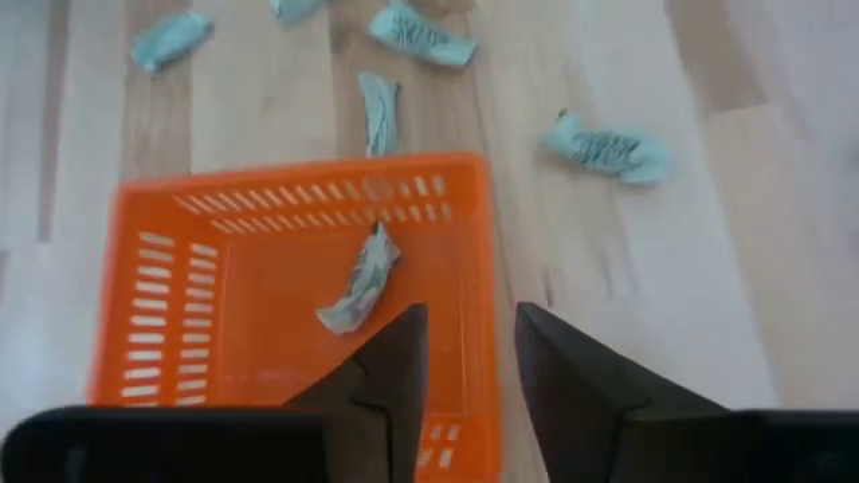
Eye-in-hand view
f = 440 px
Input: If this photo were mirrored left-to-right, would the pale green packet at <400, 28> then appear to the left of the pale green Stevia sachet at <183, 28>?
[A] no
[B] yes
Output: B
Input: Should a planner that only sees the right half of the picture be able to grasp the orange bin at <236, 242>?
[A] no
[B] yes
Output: A
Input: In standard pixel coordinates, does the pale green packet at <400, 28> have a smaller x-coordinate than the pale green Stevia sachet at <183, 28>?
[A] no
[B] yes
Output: A
